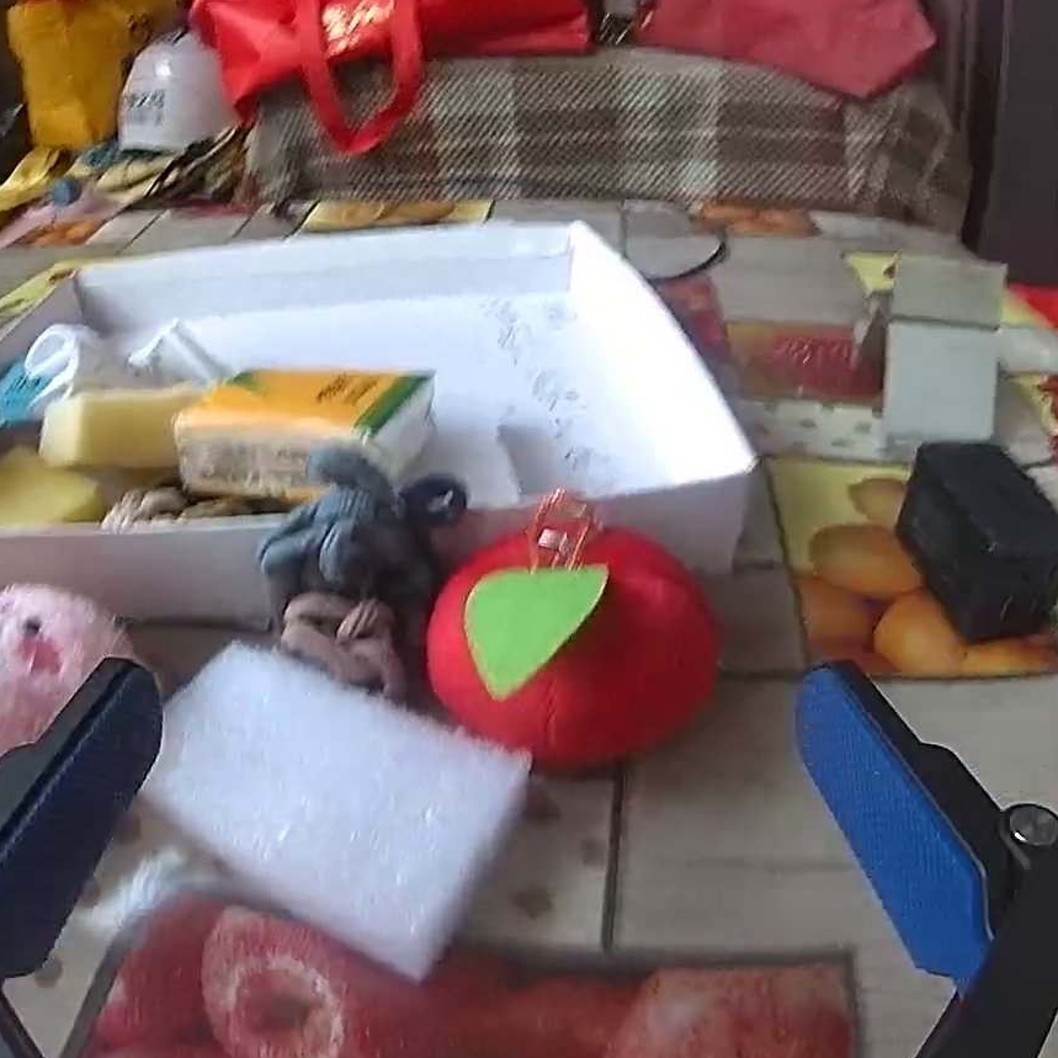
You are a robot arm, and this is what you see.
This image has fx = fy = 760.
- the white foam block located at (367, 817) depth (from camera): 14.7 centimeters
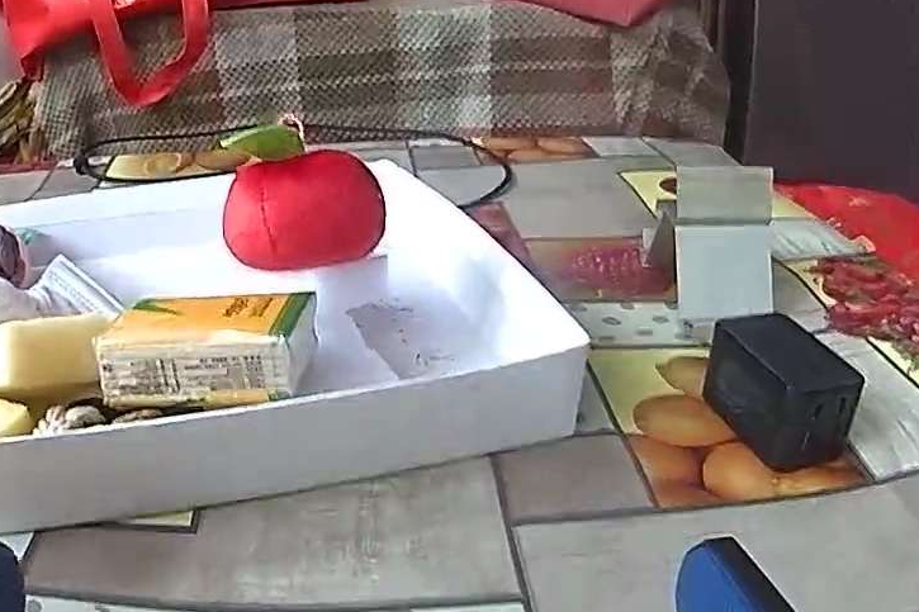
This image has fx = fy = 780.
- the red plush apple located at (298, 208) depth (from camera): 30.2 centimeters
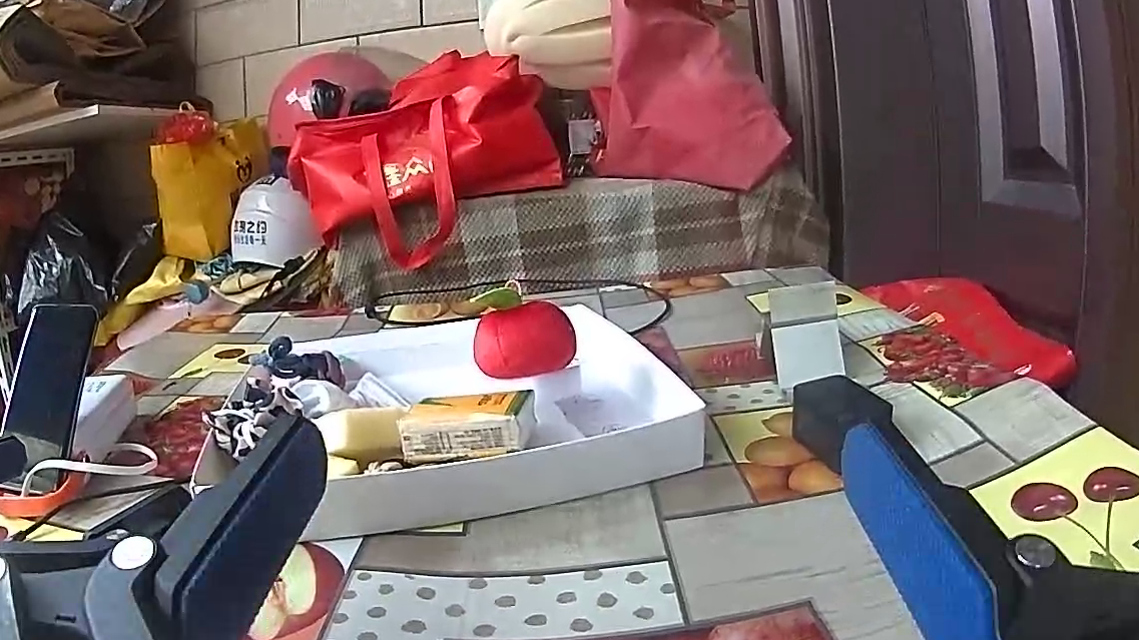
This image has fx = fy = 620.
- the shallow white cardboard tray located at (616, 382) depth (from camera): 48.2 centimeters
